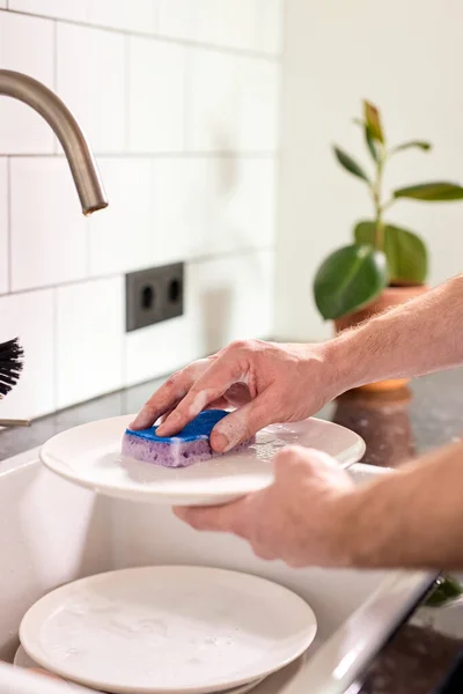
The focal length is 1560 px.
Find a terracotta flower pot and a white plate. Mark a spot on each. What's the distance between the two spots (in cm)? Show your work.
Terracotta flower pot: at (373, 310), depth ~ 190.8 cm
White plate: at (191, 481), depth ~ 123.6 cm
Offset in the image plane ~ 25.6 cm
Depth offset = 190.8 - 123.6 = 67.2 cm
Distance = sqrt(offset in the image plane**2 + depth offset**2) = sqrt(25.6**2 + 67.2**2) = 71.9 cm
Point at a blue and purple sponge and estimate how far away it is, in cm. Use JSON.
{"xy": [178, 443], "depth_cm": 127.4}
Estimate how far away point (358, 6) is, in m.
2.112
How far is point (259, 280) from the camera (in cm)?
218.1
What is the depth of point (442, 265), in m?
2.131
